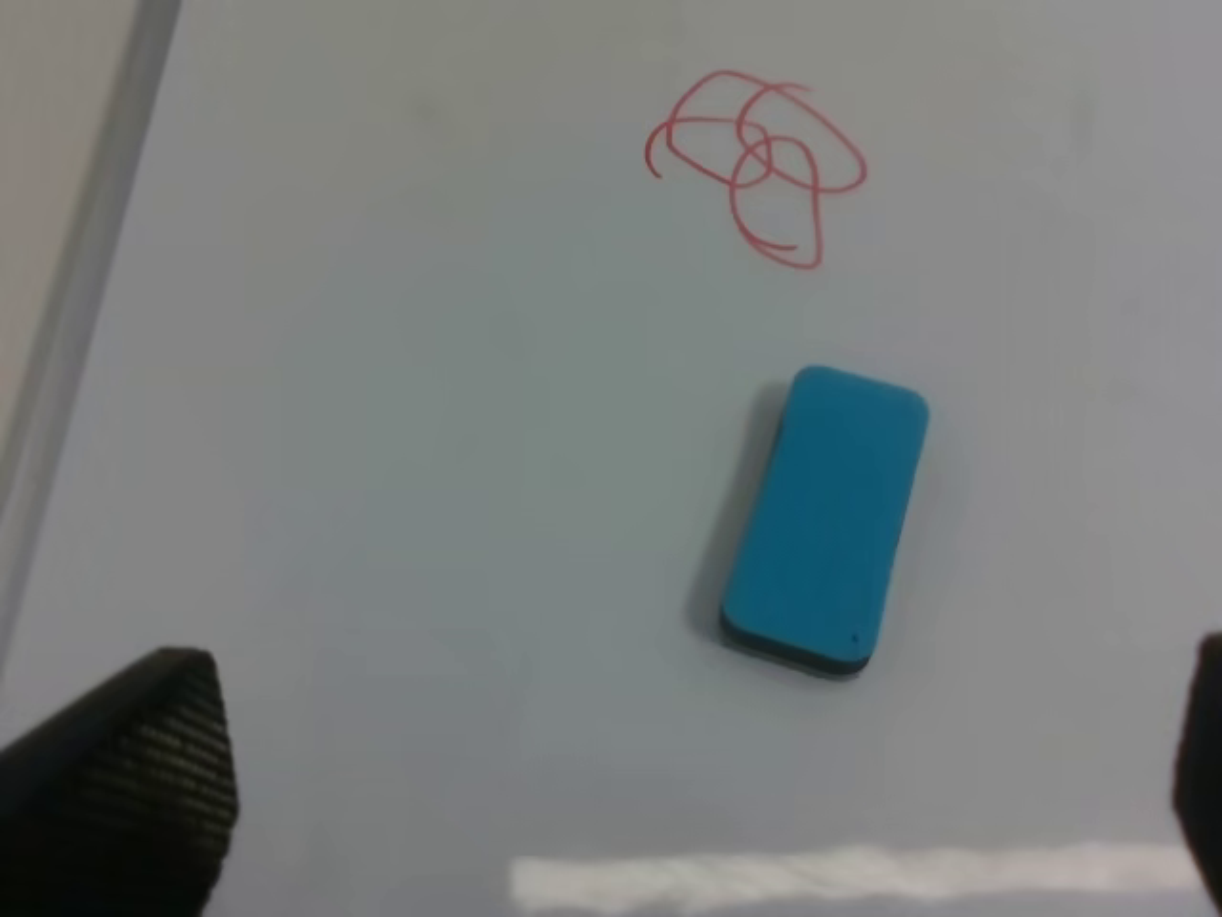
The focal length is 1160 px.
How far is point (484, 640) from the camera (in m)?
0.388
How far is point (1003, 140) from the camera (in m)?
0.496
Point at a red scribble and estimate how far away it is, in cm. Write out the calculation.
Position in the image: (757, 148)
Edge pixels: (683, 96), (819, 197)
Size in the image = √((819 - 683)² + (197 - 96)²) = 169 px
Actual size ≈ 7.5 cm
Distance = focal length · actual size / size in the image = 1160 · 7.5 / 169 = 51.5 cm
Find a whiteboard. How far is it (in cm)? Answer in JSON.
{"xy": [440, 373], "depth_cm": 43.5}
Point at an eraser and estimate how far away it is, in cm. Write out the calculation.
Position in the image: (804, 600)
Edge pixels: (759, 498), (897, 541)
Size in the image = √((897 - 759)² + (541 - 498)²) = 145 px
Actual size ≈ 4.9 cm
Distance = focal length · actual size / size in the image = 1160 · 4.9 / 145 = 39.2 cm
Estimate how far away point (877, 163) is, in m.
0.488
